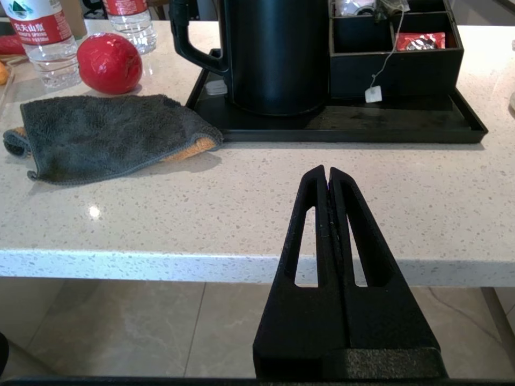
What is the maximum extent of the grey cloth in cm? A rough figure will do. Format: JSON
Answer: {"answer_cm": 24}
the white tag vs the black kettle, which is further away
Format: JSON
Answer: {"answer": "white tag"}
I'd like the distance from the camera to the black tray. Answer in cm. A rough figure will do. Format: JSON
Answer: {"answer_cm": 41}
